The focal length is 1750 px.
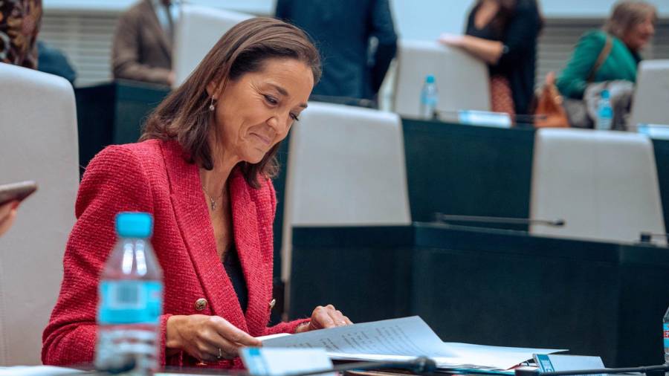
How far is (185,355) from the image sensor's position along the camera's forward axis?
293 centimetres

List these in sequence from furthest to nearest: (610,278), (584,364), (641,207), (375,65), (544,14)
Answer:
(544,14)
(375,65)
(641,207)
(610,278)
(584,364)

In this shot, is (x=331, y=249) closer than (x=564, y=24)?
Yes

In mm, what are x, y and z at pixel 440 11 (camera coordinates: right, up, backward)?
(852, 1419, -14078)

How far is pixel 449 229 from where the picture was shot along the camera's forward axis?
16.3ft

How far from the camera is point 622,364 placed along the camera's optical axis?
4781 millimetres

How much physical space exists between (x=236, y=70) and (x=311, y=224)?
9.17 feet

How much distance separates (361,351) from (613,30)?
21.6 ft

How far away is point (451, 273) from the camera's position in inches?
194

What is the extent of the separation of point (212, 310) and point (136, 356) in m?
1.27

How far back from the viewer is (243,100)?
337 centimetres

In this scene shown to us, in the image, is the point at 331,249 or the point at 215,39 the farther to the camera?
the point at 215,39

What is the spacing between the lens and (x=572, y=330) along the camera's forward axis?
4848mm

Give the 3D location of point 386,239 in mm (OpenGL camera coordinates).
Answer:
(154, -152, -5141)

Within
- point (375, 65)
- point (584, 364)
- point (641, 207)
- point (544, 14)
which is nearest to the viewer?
point (584, 364)

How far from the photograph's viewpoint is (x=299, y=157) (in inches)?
244

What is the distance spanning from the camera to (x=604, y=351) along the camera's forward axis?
15.8ft

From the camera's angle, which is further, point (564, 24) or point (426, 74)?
point (564, 24)

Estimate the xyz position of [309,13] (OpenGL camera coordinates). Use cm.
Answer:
(-11, 78, -779)

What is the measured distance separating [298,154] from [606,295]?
1657 millimetres

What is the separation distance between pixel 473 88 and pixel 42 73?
5.65 metres

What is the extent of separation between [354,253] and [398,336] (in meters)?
2.58

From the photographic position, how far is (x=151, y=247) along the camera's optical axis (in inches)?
120
